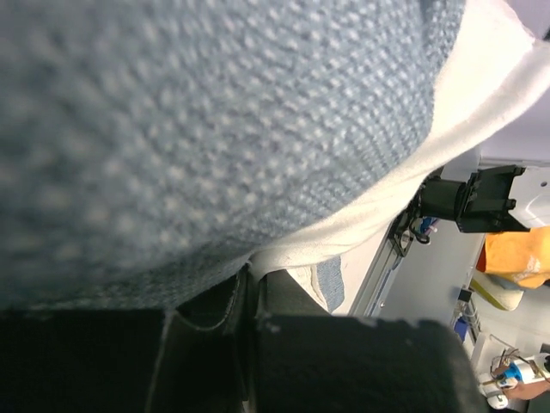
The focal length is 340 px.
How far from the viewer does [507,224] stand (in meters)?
0.426

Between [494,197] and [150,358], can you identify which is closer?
[150,358]

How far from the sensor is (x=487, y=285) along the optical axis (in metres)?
1.274

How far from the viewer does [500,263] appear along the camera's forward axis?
1171 millimetres

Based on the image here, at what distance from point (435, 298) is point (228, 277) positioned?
742 millimetres

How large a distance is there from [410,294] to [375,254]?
0.188m

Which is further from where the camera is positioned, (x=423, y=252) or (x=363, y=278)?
(x=423, y=252)

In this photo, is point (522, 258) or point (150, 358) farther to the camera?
point (522, 258)

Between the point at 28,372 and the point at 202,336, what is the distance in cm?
1.7

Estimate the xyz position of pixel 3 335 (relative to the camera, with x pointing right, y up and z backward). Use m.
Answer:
(-0.025, -0.011, -0.030)

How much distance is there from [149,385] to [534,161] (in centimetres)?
86.6

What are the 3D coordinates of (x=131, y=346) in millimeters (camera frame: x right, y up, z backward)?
(-13, -12, -29)

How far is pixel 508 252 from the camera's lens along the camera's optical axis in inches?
46.21

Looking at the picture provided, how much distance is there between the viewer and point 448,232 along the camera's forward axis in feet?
2.317

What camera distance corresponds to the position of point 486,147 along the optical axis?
737 millimetres

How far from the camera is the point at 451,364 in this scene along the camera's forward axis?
28 mm

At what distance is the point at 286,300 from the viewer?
0.081m
